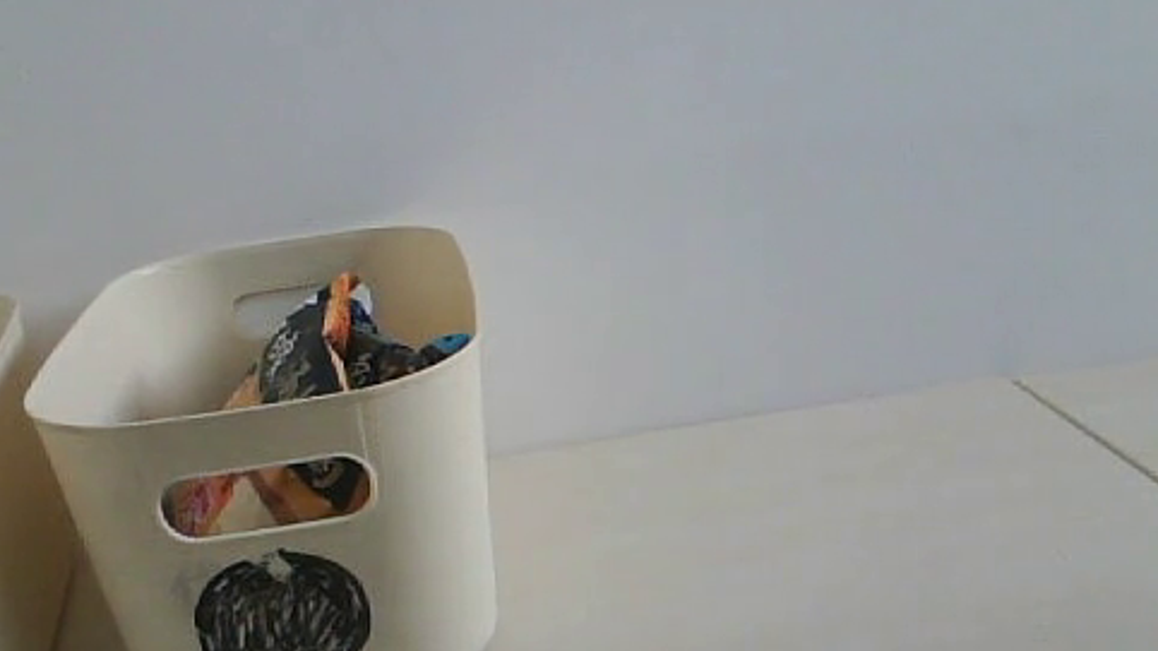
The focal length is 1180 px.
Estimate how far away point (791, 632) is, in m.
0.493
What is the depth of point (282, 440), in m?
0.419
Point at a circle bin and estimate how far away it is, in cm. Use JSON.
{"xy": [368, 604], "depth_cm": 46.2}
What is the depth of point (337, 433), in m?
0.420
